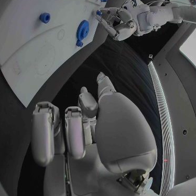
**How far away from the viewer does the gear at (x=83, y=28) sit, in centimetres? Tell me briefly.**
Roughly 17.8cm from the viewpoint.

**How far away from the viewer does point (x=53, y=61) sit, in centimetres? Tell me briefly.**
Roughly 16.2cm from the viewpoint.

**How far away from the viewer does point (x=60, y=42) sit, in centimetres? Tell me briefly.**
Roughly 14.8cm from the viewpoint.

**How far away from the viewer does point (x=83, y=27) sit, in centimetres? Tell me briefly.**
Roughly 17.4cm from the viewpoint.

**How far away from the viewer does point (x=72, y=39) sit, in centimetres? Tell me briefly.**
Roughly 18.6cm from the viewpoint.

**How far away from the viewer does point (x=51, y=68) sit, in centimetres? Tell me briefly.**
Roughly 16.7cm from the viewpoint.

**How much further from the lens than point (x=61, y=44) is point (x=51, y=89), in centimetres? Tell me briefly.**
by 7.9cm

